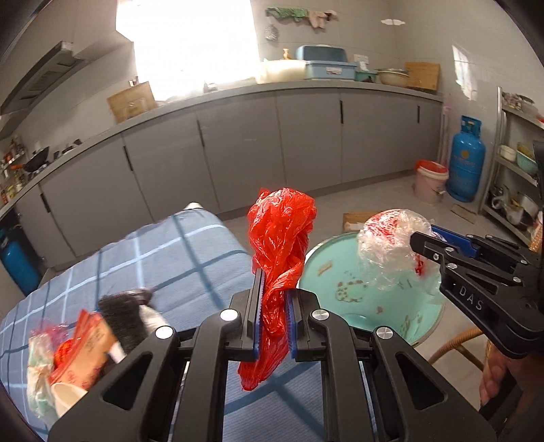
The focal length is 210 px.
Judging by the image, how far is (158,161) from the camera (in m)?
0.968

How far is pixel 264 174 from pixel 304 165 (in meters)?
0.259

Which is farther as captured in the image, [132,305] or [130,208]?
[130,208]

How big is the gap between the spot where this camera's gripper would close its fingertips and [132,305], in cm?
13.6

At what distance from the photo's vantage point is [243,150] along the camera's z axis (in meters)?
1.081

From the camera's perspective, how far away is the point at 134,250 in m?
0.363

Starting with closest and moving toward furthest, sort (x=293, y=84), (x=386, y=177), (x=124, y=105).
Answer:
(x=293, y=84) < (x=124, y=105) < (x=386, y=177)

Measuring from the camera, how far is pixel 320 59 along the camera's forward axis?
46.08 inches

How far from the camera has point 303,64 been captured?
92.7 cm

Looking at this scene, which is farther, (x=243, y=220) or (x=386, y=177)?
(x=386, y=177)

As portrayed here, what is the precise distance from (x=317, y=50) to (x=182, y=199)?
1413 millimetres

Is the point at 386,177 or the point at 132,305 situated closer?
the point at 132,305

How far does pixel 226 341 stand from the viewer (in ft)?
0.214

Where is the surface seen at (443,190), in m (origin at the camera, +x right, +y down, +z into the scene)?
(1.199, -0.234, 1.099)

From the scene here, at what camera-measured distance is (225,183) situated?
3.787 ft

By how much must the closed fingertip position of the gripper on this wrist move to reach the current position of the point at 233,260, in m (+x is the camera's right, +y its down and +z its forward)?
(-0.060, 0.022, 0.186)

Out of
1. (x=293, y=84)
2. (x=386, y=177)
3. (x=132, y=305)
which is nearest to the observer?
(x=132, y=305)

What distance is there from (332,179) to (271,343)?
4.449ft

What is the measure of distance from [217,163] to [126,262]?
84.9 cm

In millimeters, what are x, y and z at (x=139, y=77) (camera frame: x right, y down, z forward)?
(-993, -1092, 1039)

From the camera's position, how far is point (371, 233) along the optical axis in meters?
0.181

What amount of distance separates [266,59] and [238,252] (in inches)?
60.62

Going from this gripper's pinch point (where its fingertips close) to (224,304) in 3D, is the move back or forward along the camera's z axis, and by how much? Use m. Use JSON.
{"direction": "forward", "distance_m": 0.119}

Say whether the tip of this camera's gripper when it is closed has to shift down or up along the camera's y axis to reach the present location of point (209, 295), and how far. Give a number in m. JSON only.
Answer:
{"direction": "down", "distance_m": 0.063}

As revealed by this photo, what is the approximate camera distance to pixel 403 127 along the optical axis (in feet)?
4.115

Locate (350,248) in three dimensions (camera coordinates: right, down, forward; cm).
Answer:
(13.4, 4.3, 34.4)

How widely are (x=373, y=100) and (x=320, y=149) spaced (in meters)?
0.528
